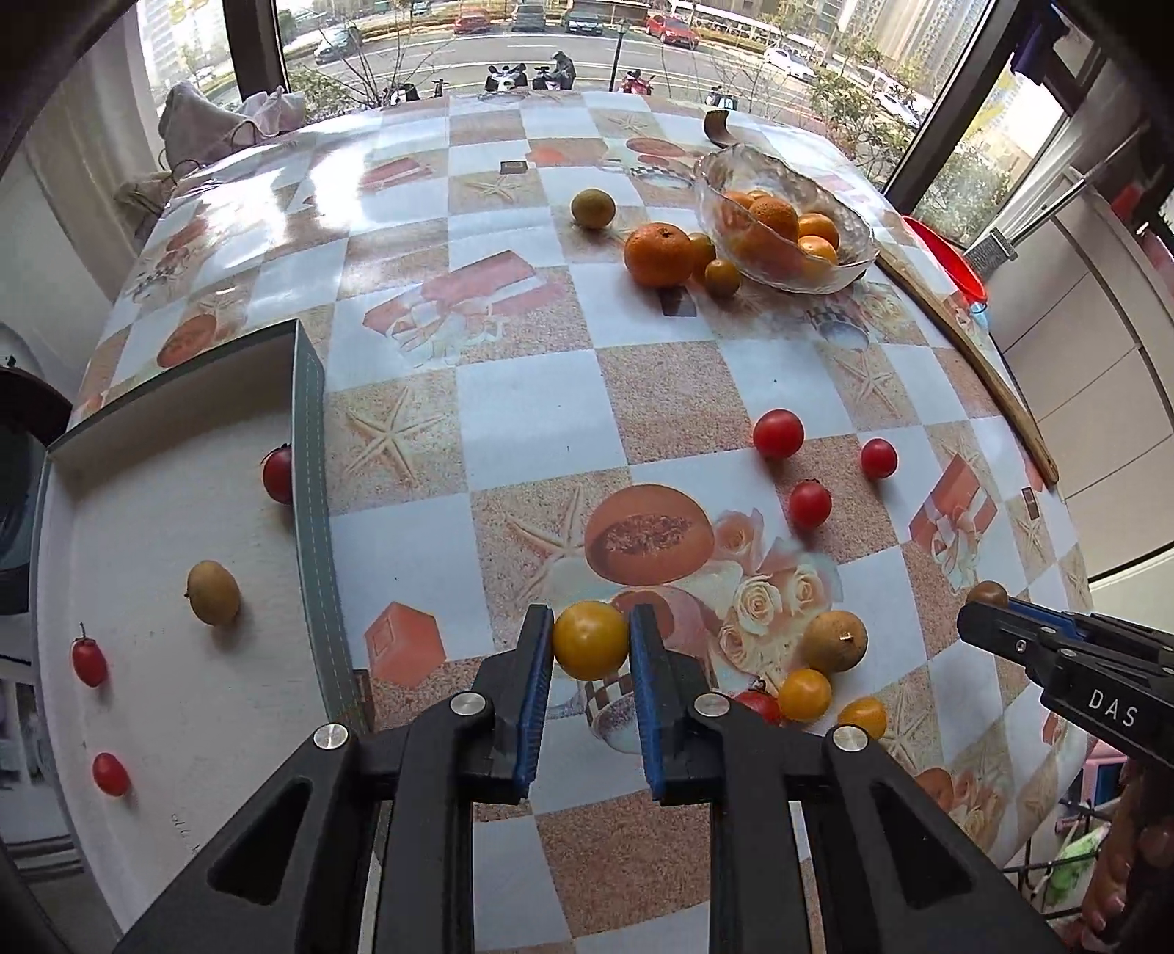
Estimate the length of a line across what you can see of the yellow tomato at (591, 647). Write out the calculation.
Physical size ~ 2.2 cm
Edge pixels: (591, 600), (591, 682)
Apparent size = 682 - 600 = 82 px
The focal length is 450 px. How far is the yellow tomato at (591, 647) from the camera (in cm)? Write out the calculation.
Distance from the camera = focal length * physical size / apparent size = 450 * 2.2 / 82 = 12.1 cm
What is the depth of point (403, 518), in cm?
16.9
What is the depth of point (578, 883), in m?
0.126
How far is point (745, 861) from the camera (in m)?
0.043
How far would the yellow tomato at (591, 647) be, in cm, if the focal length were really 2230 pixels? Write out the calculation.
Distance from the camera = focal length * physical size / apparent size = 2230 * 2.2 / 82 = 59.8 cm
